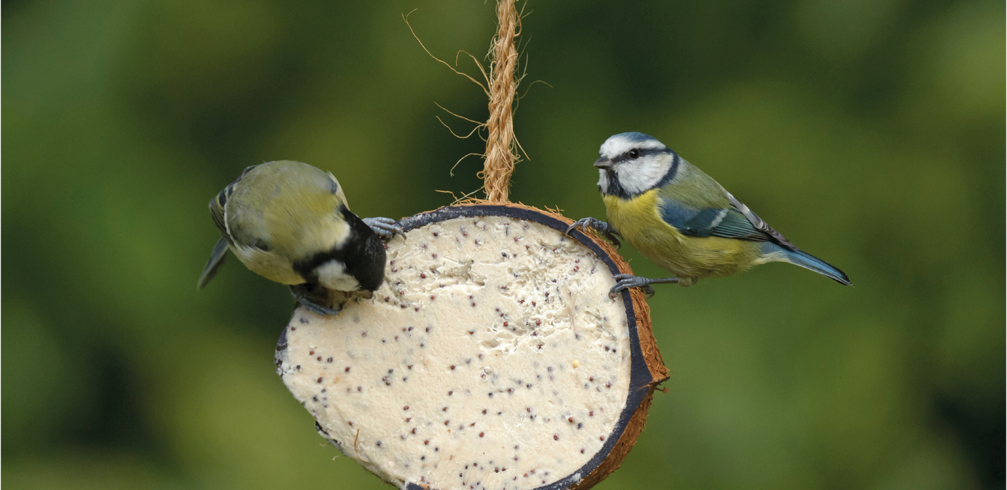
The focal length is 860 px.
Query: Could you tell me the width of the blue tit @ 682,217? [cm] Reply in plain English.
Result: roughly 5.0 centimeters
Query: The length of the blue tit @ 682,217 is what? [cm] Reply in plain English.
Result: 10.7 centimeters, roughly.
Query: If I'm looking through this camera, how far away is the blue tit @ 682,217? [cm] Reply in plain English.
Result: It's about 32.2 centimeters away.
